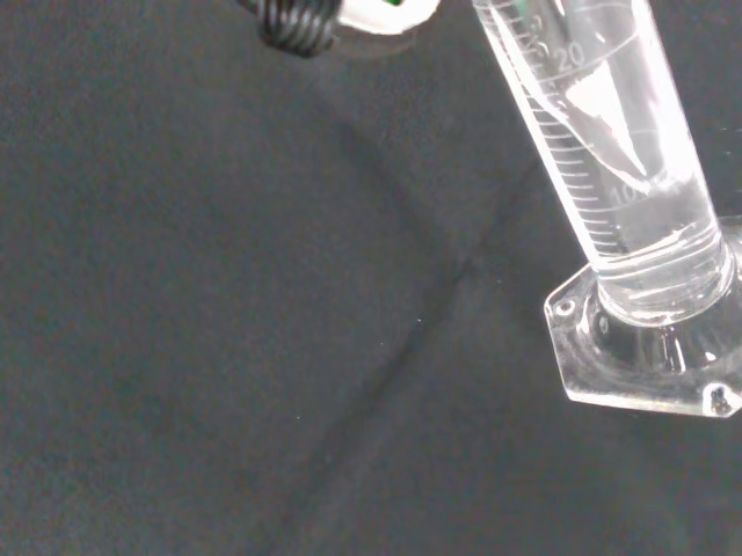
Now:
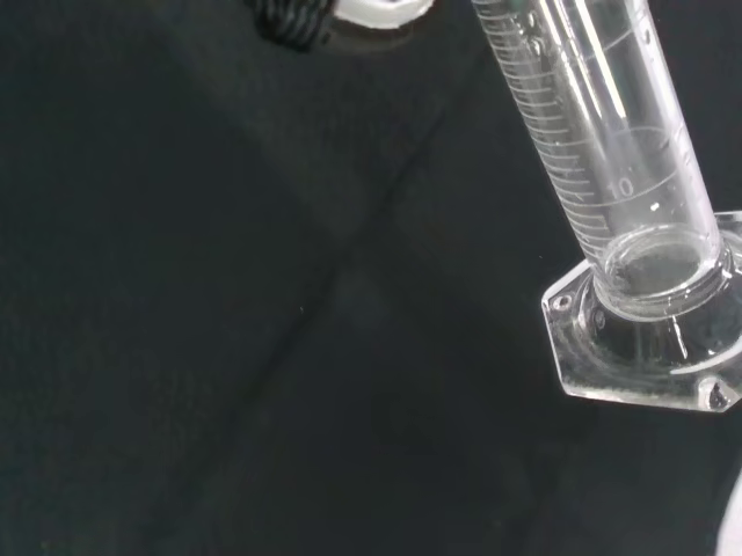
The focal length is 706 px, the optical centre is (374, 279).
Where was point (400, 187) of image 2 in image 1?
[524, 189]
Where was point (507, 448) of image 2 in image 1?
[667, 498]
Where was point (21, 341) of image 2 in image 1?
[122, 337]
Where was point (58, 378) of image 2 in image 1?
[159, 380]
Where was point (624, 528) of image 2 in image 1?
out of view
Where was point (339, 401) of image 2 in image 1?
[464, 427]
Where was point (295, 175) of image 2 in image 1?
[407, 173]
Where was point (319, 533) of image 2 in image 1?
out of view
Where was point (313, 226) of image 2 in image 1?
[428, 228]
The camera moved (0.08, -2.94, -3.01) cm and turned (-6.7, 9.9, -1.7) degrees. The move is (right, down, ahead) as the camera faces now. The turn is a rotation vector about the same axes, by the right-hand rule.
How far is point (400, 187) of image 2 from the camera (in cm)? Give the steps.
Same point in image 1: (524, 189)
Lens distortion: small
With the camera's turn undone = (524, 189) rotated by (6.7, -9.9, 1.7) degrees = (405, 109)
Shift in y = 109 − 187 = -78 px
Pixels from centre = 109 − 279 = -170 px
Depth = (focal length × move down − pixels from centre × move ahead) / shift = (706 × (-2.94) − (-170) × (-3.01)) / (-78) = (-2075.64 − 511.7) / (-78) = -2587.34 / (-78) = 33.2 cm
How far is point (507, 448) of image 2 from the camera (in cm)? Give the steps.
Same point in image 1: (667, 498)
Lens distortion: small
With the camera's turn undone = (667, 498) rotated by (6.7, -9.9, 1.7) degrees = (521, 407)
Shift in y = 407 − 448 = -41 px
Pixels from centre = 407 − 279 = 128 px
Depth = (focal length × move down − pixels from centre × move ahead) / shift = (706 × (-2.94) − 128 × (-3.01)) / (-41) = (-2075.64 − (-385.28)) / (-41) = -1690.36 / (-41) = 41.2 cm
